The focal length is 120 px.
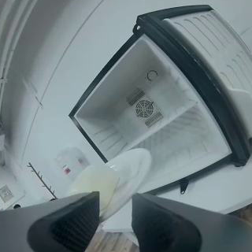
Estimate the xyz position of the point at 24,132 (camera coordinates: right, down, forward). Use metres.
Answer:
(-1.996, 0.103, 1.887)

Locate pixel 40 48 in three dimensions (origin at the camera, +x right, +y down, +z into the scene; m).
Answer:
(-1.143, -1.093, 1.250)

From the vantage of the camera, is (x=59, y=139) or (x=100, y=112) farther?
(x=59, y=139)

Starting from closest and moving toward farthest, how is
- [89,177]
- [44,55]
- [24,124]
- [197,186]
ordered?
[89,177]
[197,186]
[44,55]
[24,124]

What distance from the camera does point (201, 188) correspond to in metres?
0.301

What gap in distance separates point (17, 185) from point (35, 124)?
370.7cm

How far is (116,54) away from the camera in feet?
1.060

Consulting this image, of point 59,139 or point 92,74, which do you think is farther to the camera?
point 59,139

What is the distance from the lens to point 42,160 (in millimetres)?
1860

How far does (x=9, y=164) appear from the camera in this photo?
3.172m

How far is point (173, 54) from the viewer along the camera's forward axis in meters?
0.248

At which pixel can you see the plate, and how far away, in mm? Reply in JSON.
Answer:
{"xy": [113, 179], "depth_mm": 142}

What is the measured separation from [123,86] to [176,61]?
281mm

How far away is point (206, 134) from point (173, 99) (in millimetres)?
199

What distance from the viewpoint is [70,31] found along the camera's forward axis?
3.417 feet

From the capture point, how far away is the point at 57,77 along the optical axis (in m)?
1.252

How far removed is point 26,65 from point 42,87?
59.8 cm

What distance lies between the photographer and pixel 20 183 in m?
3.213
